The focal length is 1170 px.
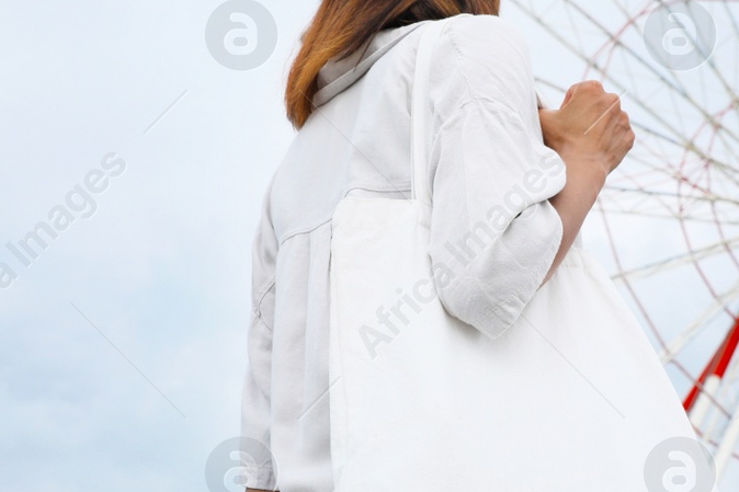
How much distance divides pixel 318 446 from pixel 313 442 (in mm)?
14

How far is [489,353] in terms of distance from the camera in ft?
3.81

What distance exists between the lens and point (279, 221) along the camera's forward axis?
1.64 m

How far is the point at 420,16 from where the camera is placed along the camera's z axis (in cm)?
155

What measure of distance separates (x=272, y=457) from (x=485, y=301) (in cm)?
54

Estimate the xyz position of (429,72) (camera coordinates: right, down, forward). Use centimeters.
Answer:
(7, -20, 133)

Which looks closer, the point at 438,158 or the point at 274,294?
the point at 438,158

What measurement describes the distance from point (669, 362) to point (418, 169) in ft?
36.5

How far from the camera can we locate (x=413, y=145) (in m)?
1.31

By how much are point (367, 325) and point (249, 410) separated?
518mm

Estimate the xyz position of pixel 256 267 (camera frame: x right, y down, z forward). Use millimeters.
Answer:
(-167, 32, 1746)

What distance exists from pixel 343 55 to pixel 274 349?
403 millimetres

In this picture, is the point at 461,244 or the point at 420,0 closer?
the point at 461,244

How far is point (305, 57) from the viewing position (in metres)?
1.61

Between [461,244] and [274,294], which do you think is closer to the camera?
[461,244]

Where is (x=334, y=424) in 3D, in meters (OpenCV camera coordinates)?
(-0.03, 0.17, 1.12)

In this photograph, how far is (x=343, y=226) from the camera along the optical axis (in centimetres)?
128

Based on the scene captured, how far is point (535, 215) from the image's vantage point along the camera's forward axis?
1188mm

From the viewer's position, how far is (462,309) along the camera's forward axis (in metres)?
1.15

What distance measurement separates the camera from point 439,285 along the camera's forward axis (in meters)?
1.17

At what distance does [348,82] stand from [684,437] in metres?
0.67
